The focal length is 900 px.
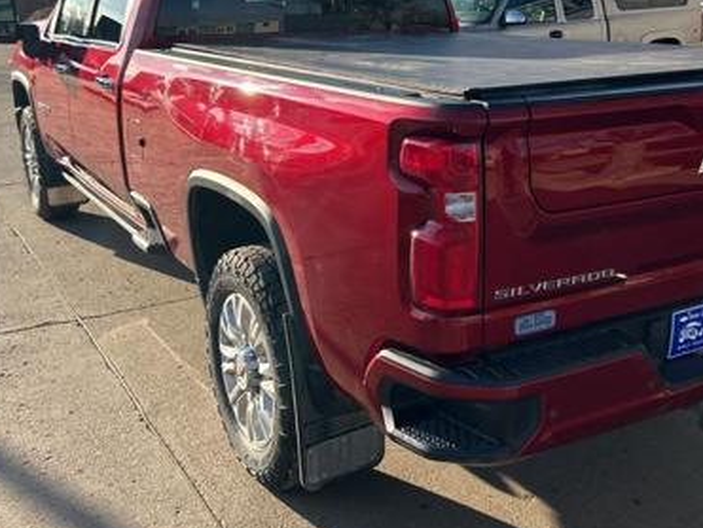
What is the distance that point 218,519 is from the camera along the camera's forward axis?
10.6 ft

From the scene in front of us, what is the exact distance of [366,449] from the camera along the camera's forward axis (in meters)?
3.10

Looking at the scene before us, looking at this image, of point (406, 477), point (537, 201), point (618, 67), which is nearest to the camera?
point (537, 201)

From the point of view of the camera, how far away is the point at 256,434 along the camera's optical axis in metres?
3.39

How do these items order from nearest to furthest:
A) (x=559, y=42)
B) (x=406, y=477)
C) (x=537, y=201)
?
(x=537, y=201) < (x=406, y=477) < (x=559, y=42)

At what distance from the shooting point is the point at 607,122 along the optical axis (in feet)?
7.62

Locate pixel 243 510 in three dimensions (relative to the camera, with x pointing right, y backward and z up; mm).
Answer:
(-373, -3278, -860)

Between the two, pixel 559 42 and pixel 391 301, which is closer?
pixel 391 301

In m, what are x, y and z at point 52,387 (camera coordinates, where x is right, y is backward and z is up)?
(-1.35, -4.28, -0.55)

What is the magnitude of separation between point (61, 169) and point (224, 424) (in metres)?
3.53

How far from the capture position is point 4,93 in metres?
15.1

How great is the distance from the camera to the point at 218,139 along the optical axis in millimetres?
3234

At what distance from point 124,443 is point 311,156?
1.72 metres

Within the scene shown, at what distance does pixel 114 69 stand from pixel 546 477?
2.74 meters

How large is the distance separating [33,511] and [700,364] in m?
2.33

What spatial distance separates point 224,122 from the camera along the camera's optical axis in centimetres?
318

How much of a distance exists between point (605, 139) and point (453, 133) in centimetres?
45

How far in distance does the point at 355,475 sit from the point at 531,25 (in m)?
7.77

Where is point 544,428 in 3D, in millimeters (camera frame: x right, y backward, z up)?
(503, -2336, -427)

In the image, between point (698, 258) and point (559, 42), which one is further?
point (559, 42)

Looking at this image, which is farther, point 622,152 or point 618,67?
point 618,67

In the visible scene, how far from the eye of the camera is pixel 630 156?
2.37 m

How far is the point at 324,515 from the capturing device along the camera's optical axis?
3243 mm
